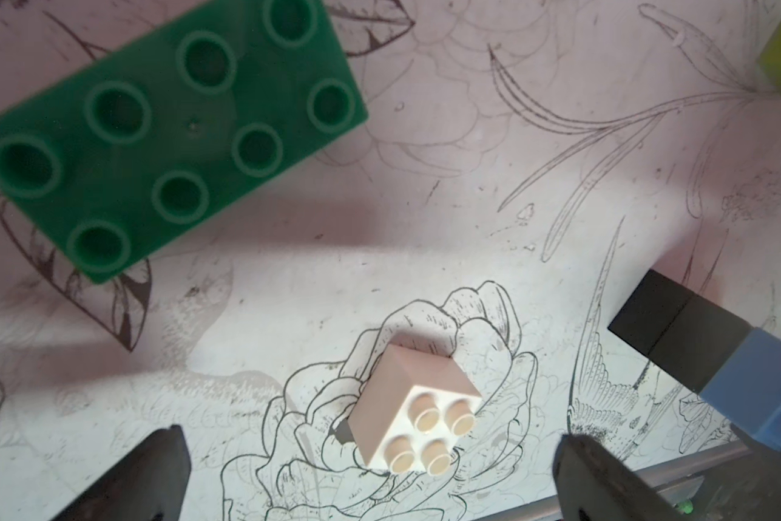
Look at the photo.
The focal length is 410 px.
[request] A shout from the camera bounces off each object. Which of the slightly blurred dark green brick at (164,119) or the white brick at (414,409) sends its echo back quicker?
[reply] the slightly blurred dark green brick
[request] If the picture were mirrored horizontally, on which side of the slightly blurred dark green brick at (164,119) would the white brick at (414,409) show up, right or left?
[reply] left
[request] If the image were rotated by two quarter turns, would the slightly blurred dark green brick at (164,119) sit on the left or right?
[reply] right
